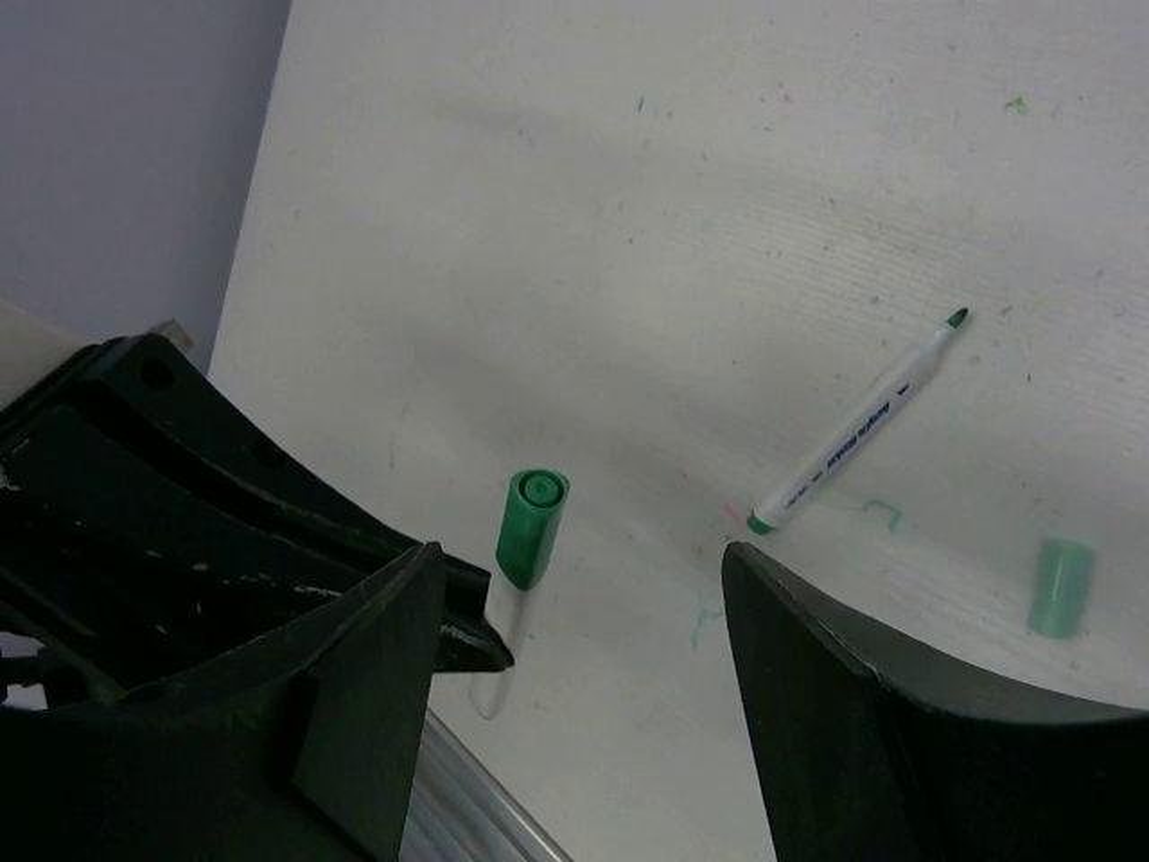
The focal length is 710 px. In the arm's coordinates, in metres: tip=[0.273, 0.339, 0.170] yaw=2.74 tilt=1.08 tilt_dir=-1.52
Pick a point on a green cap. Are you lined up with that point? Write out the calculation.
Green cap: pixel (535, 494)
Going straight down, the gripper lands at: (582, 527)
Offset right in the image ≈ -0.002 m
Offset up in the image ≈ 0.008 m
Image right, in the arm's axes = (cos(yaw), sin(yaw)) = (cos(2.74), sin(2.74)) = (-0.920, 0.391)
Image up, in the arm's axes = (-sin(yaw), cos(yaw)) = (-0.391, -0.920)
Move = offset right * image right + offset up * image up = -0.002 * (-0.920, 0.391) + 0.008 * (-0.391, -0.920) = (-0.001, -0.008) m
Goal = tip + move = (0.273, 0.339) + (-0.001, -0.008) = (0.272, 0.331) m
Distance to move = sqrt((-0.001)^2 + (-0.008)^2) = 0.008 m
Lined up (within 0.02 m)? 0.008 < 0.02, so yes
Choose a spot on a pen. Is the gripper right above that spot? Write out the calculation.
Pen: pixel (916, 367)
Going straight down, the gripper lands at: (582, 527)
Offset right in the image ≈ 0.030 m
Offset up in the image ≈ 0.050 m
Image right, in the arm's axes = (cos(yaw), sin(yaw)) = (cos(2.74), sin(2.74)) = (-0.920, 0.391)
Image up, in the arm's axes = (-sin(yaw), cos(yaw)) = (-0.391, -0.920)
Move = offset right * image right + offset up * image up = 0.030 * (-0.920, 0.391) + 0.050 * (-0.391, -0.920) = (-0.047, -0.034) m
Goal = tip + move = (0.273, 0.339) + (-0.047, -0.034) = (0.226, 0.305) m
Distance to move = sqrt((-0.047)^2 + (-0.034)^2) = 0.058 m
Lined up (within 0.02 m)? 0.058 >= 0.02, so no
